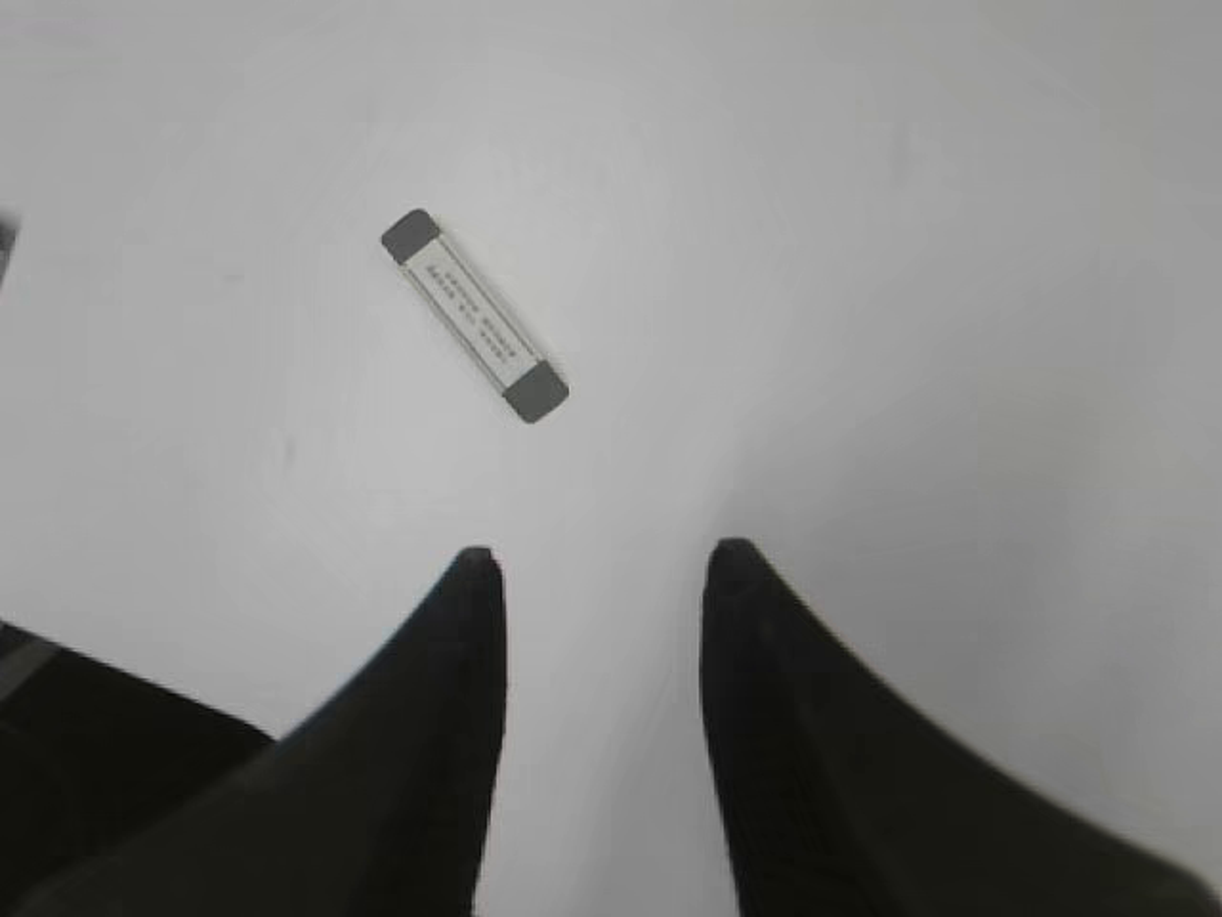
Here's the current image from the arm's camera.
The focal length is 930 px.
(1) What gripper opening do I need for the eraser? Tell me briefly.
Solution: About 1.5 centimetres.
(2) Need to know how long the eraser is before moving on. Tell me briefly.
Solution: I make the eraser about 6.3 centimetres.
